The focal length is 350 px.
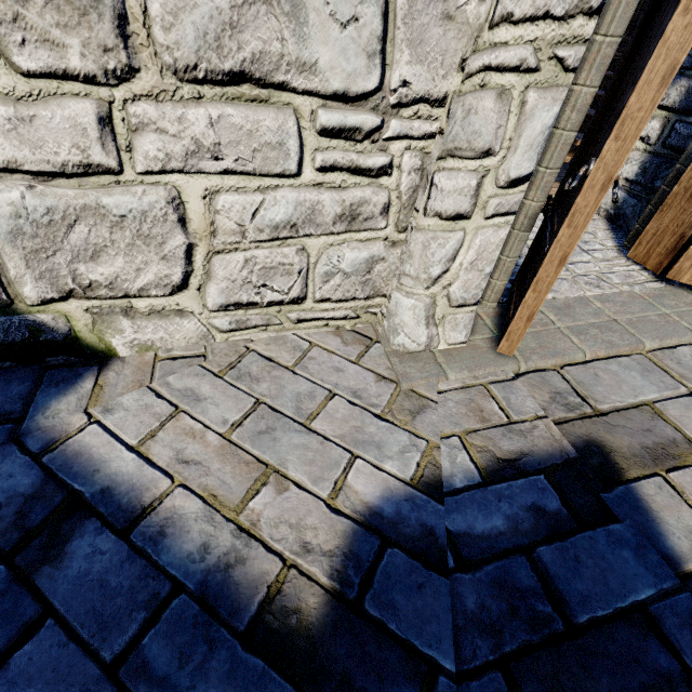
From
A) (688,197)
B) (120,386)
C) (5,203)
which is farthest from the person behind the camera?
(688,197)

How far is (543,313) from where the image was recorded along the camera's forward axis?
2.66 metres

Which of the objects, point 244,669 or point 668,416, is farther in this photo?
point 668,416

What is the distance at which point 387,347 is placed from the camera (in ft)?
7.35

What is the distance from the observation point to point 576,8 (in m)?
1.24

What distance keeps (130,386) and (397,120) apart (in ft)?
6.30

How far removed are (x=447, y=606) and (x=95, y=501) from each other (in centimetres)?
146

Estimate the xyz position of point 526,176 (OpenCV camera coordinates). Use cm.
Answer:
(86, -81, 165)

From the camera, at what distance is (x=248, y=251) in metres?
1.82

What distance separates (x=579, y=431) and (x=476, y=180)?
1483 mm

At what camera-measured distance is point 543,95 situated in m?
1.41

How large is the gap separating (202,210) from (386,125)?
36.8 inches

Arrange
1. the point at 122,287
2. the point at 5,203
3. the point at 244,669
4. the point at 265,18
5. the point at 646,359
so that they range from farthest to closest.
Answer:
1. the point at 646,359
2. the point at 122,287
3. the point at 5,203
4. the point at 265,18
5. the point at 244,669

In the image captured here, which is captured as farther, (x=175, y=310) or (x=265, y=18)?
(x=175, y=310)

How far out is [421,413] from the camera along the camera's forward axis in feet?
6.32

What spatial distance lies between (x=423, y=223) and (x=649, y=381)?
72.4 inches

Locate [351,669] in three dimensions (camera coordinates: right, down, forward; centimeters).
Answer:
(2, 107, 115)

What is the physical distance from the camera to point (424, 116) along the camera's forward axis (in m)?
1.60

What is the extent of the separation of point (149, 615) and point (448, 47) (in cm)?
246

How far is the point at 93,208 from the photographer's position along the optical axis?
1.50m

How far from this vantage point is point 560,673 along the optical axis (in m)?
1.18

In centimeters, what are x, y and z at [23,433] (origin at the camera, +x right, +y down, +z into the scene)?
(-153, 41, 164)

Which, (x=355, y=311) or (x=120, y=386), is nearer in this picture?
(x=120, y=386)
